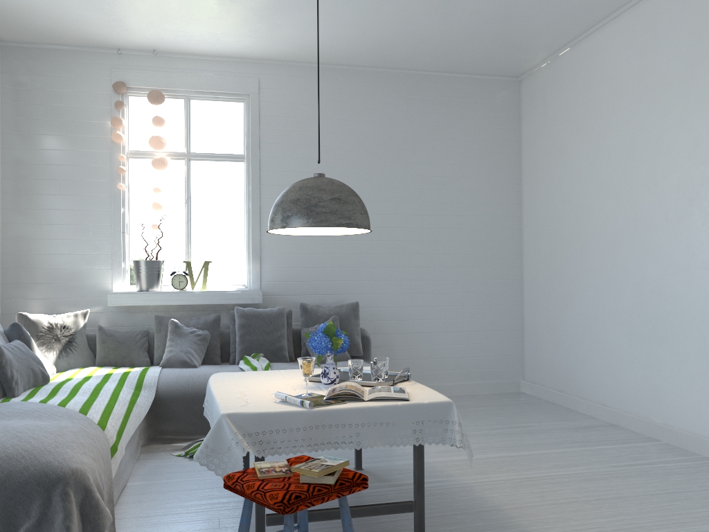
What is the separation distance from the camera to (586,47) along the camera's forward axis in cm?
593

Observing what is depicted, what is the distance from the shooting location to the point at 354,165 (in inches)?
267

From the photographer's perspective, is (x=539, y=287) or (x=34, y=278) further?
(x=539, y=287)

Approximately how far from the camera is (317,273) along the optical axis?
668 cm

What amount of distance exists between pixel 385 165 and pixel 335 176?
586 mm

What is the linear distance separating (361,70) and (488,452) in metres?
4.32

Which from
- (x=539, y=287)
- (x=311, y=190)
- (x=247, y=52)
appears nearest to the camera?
(x=311, y=190)

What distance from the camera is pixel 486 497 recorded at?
368 cm

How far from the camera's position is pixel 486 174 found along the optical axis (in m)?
7.14

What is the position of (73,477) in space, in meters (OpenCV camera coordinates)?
(-1.30, 0.93, 2.84)

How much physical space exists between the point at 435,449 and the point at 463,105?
4.11m

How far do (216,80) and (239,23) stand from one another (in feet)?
3.14

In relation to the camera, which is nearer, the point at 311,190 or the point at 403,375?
the point at 311,190

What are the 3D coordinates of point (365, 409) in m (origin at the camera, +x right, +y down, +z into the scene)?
(0.05, 0.62, 2.87)

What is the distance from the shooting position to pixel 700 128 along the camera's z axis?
4.56 meters

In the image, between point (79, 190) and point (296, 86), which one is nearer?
point (79, 190)

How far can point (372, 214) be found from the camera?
269 inches

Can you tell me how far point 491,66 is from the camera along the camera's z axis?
681 centimetres

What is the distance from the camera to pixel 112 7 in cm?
529

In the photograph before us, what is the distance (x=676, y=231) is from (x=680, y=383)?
1.19 metres

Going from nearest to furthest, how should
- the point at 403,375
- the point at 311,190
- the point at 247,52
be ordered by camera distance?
the point at 311,190 < the point at 403,375 < the point at 247,52

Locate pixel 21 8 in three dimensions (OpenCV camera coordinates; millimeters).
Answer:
(-2863, -2310, 5284)

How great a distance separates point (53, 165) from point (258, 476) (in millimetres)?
4967
